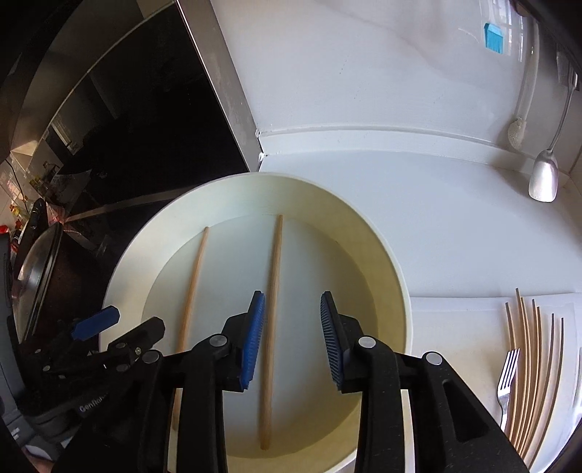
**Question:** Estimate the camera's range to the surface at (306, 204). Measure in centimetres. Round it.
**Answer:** The surface at (306, 204) sits about 22 centimetres away.

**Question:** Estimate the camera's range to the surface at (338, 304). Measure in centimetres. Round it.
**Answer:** The surface at (338, 304) sits about 19 centimetres away.

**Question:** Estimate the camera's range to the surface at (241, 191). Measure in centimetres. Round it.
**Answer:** The surface at (241, 191) sits about 23 centimetres away.

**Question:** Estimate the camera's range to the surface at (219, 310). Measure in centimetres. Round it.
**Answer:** The surface at (219, 310) sits about 21 centimetres away.

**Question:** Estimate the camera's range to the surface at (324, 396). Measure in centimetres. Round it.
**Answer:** The surface at (324, 396) sits about 15 centimetres away.

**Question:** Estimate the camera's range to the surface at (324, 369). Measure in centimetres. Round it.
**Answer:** The surface at (324, 369) sits about 17 centimetres away.

